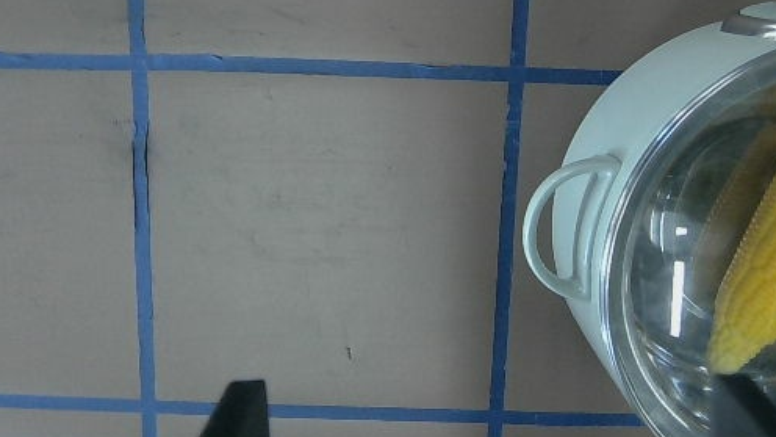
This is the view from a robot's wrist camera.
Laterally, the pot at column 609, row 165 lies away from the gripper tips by 7.5 cm right.
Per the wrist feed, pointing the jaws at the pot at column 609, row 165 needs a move up.
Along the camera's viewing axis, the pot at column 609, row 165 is 34.9 cm out.
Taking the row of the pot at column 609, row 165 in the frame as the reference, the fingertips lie below it.
